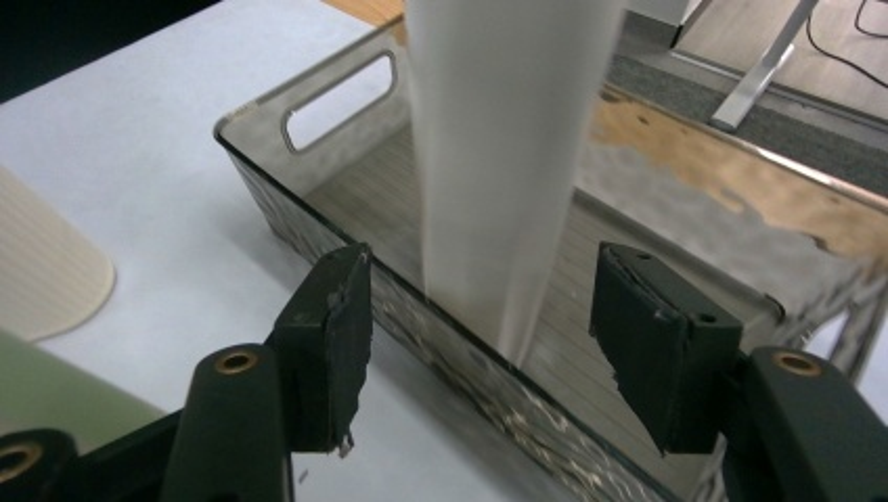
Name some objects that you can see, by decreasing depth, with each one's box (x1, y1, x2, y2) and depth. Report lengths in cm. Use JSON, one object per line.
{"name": "gray plastic basket", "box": [216, 19, 884, 500], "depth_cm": 29.7}
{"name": "beige ribbed cup", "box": [0, 165, 115, 341], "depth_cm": 22.9}

